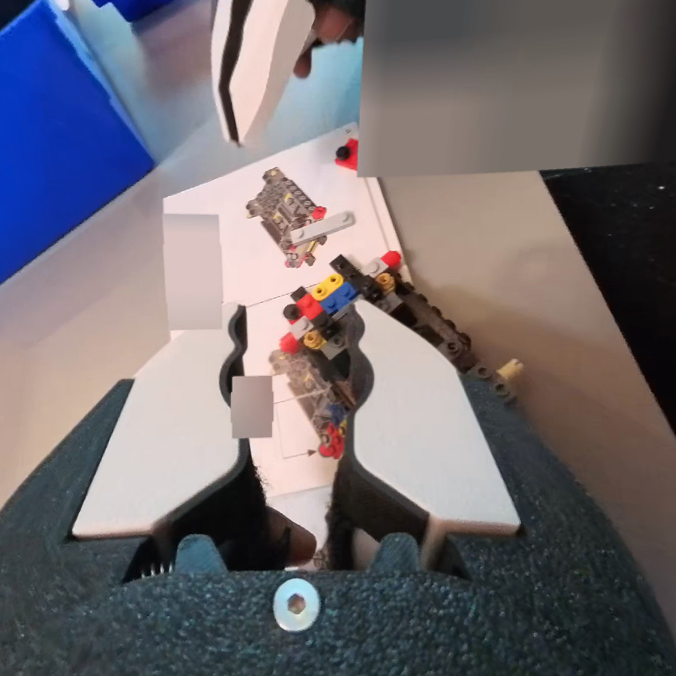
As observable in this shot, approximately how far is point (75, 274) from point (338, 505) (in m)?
0.221

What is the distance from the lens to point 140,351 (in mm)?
207

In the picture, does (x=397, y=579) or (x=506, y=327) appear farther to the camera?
(x=506, y=327)

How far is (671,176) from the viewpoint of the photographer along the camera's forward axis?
7.00 inches

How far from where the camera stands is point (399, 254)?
18.1cm

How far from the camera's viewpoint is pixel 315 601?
5.1 centimetres

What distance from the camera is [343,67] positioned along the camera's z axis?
0.807 feet

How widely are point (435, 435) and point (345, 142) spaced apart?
19.4cm

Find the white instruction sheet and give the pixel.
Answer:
(235, 270)

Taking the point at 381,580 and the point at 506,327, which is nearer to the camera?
the point at 381,580

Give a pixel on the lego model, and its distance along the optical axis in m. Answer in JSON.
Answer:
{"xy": [329, 301], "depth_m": 0.174}

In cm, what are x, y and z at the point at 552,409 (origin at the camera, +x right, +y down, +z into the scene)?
(7.9, 2.7, 15.6)

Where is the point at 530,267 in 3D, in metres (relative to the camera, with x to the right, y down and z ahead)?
(0.081, -0.030, 0.176)

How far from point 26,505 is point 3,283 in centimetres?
27.5

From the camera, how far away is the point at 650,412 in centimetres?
14.9

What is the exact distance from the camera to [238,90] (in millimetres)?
154

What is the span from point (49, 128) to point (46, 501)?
22.7 cm

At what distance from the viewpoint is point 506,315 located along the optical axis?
0.563 ft
